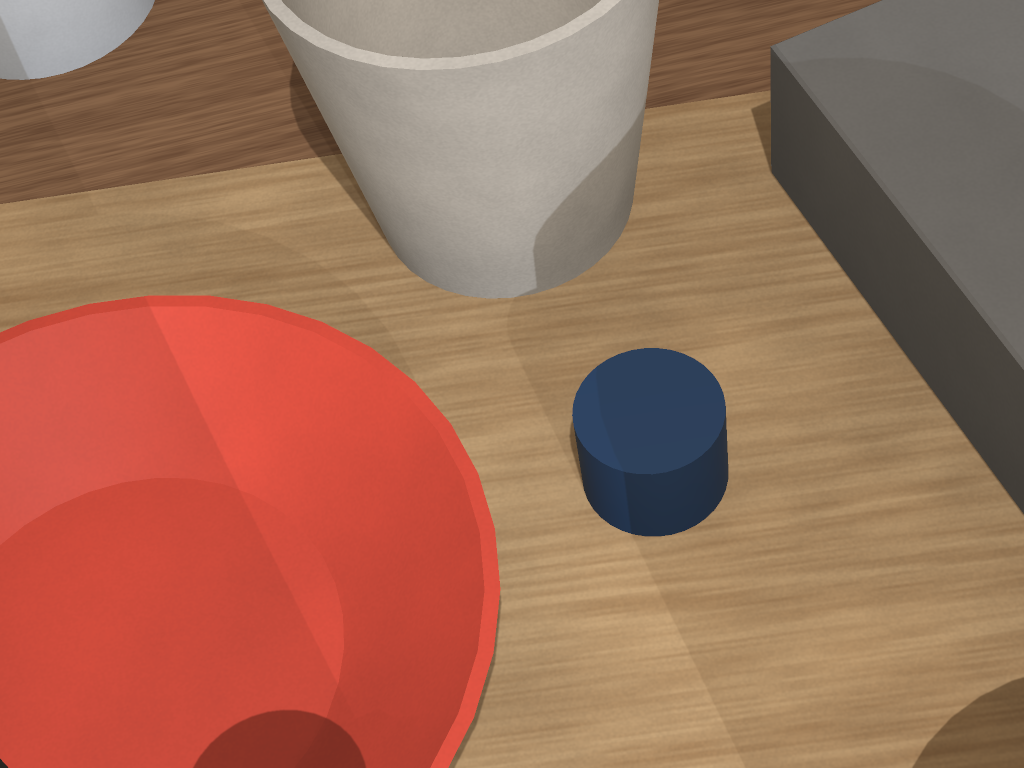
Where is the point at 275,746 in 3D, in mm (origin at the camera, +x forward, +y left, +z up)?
(369, 45, -70)

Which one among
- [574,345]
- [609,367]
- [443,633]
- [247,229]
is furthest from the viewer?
[247,229]

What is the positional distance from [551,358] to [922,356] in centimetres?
7.9

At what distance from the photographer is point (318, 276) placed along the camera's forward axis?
0.441m

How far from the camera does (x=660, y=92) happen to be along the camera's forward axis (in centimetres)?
46.3

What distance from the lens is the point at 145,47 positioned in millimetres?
493

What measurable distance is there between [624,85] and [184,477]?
4.88 inches

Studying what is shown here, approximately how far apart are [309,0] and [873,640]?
176mm

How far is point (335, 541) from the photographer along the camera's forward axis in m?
0.392

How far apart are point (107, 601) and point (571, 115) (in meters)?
0.136

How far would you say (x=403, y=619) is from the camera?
0.373 m

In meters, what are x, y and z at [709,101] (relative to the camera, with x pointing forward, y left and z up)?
(0.459, -0.047, 0.068)

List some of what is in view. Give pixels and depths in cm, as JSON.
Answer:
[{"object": "cylinder", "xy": [652, 441], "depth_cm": 37.6}]

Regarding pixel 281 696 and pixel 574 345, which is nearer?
pixel 281 696

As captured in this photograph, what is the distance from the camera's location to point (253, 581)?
39.1 centimetres

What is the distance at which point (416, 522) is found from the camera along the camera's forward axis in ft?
1.249

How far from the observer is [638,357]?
38.8 cm

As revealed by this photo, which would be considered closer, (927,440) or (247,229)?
(927,440)
